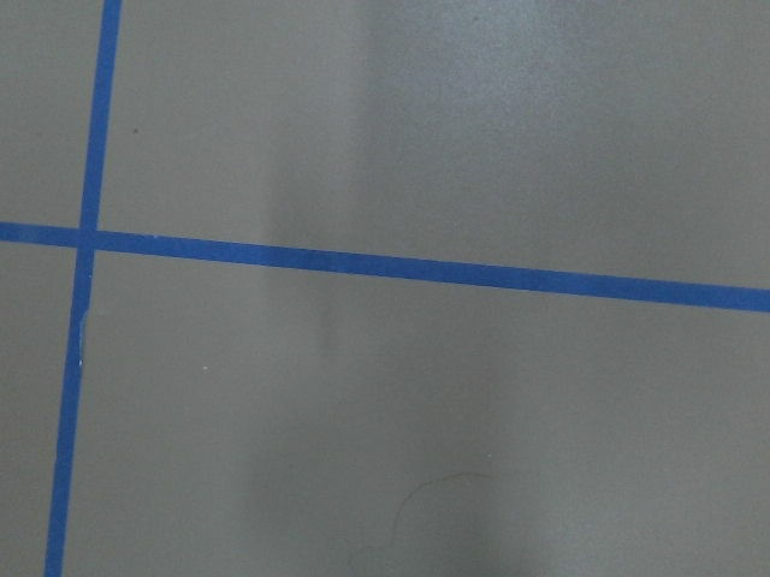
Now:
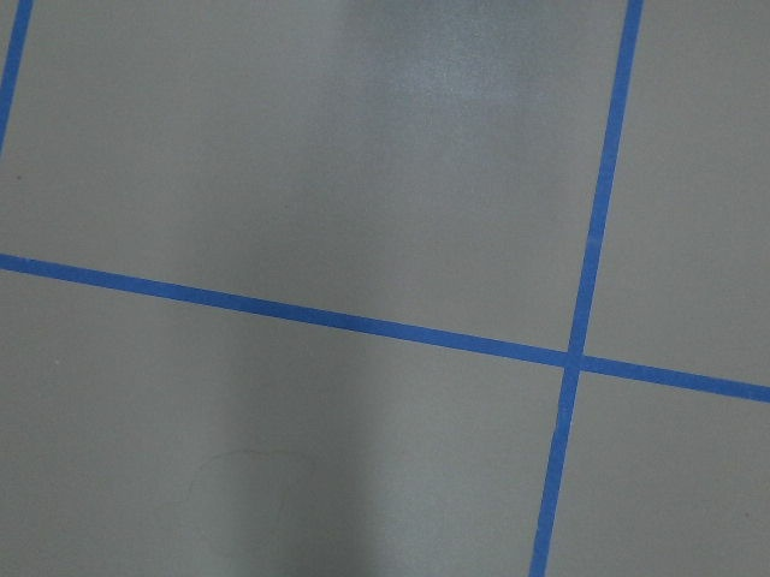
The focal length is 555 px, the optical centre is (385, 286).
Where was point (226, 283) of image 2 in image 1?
[418, 245]
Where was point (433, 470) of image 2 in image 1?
[737, 488]
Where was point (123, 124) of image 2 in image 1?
[262, 46]
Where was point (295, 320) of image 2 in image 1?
[518, 289]
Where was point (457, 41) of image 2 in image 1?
out of view
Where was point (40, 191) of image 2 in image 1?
[164, 147]
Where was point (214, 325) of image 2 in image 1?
[406, 304]
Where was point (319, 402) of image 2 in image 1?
[561, 400]
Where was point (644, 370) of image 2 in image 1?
out of view
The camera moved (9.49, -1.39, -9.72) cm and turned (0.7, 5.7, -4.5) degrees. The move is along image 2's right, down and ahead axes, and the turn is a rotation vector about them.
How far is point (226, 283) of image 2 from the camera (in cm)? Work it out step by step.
Same point in image 1: (418, 245)
Lens distortion: small
Corrected for the turn = (418, 245) rotated by (-0.7, -5.7, 4.5) degrees = (366, 252)
Disparity in x = 366 - 226 = 140 px
Pixels from centre = 366 - 385 = -19 px
Depth = (focal length * move right - pixels from centre * move ahead) / disparity = (555 * 9.49 - (-19) * (-9.72)) / 140 = (5266.95 - 184.68) / 140 = 5082.27 / 140 = 36.3 cm
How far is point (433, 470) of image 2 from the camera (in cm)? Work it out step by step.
Same point in image 1: (737, 488)
Lens distortion: small
Corrected for the turn = (737, 488) rotated by (-0.7, -5.7, 4.5) degrees = (649, 508)
Disparity in x = 649 - 433 = 216 px
Pixels from centre = 649 - 385 = 264 px
Depth = (focal length * move right - pixels from centre * move ahead) / disparity = (555 * 9.49 - 264 * (-9.72)) / 216 = (5266.95 - (-2566.08)) / 216 = 7833.03 / 216 = 36.3 cm
